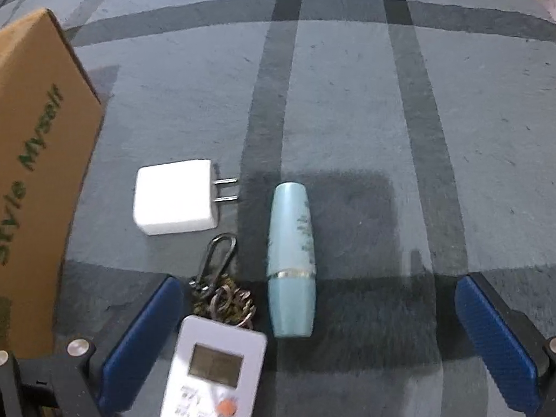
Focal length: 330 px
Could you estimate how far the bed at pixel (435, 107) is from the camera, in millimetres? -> 247
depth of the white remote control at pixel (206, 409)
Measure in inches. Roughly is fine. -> 5
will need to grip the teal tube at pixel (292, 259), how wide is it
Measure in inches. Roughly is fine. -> 1
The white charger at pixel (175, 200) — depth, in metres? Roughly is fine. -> 0.19
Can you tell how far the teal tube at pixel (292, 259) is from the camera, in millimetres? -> 169
